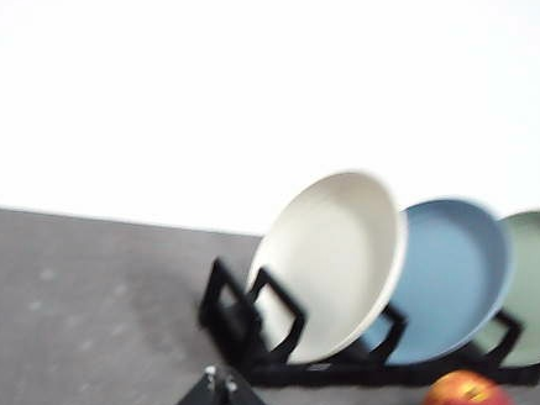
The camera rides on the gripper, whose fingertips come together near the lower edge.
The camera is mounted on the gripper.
[request] How far off are the gripper fingertips from the rack at (234,325)?
(A) 309.4 cm (B) 79.9 cm (C) 40.6 cm (D) 157.3 cm
[reply] C
